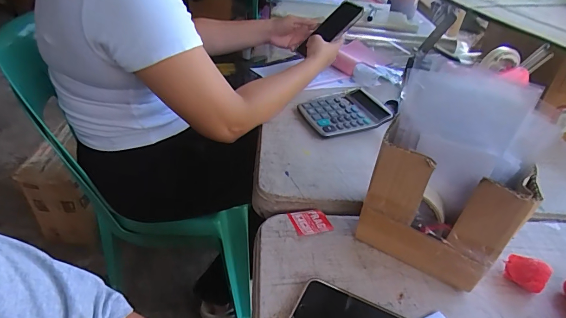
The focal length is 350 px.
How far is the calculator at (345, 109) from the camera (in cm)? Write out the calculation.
Endpoints: (306, 122), (383, 104)
Physical size ≈ 14.9 cm
Apparent size = √((383 - 306)² + (122 - 104)²) = 79 px
Distance = focal length × physical size / apparent size = 350 × 14.9 / 79 = 66.0 cm
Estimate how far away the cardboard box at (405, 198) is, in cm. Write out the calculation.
Endpoints: (379, 148), (540, 204)
Physical size ≈ 18.8 cm
Apparent size = √((540 - 379)² + (204 - 148)²) = 170 px
Distance = focal length × physical size / apparent size = 350 × 18.8 / 170 = 38.7 cm
